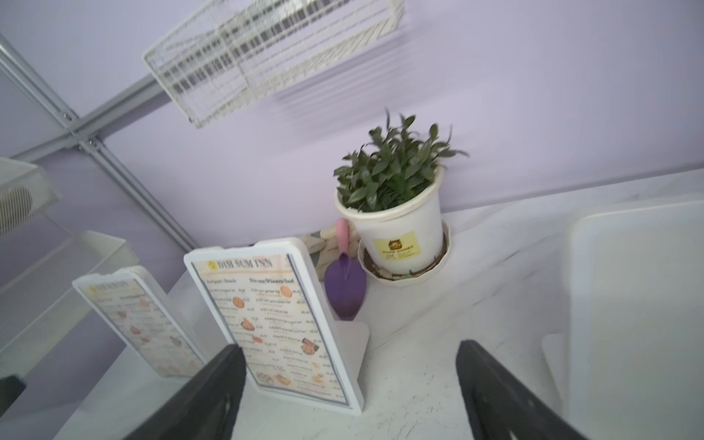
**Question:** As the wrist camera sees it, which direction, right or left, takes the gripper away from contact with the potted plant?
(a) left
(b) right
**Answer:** a

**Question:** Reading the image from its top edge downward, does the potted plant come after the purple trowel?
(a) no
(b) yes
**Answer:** a

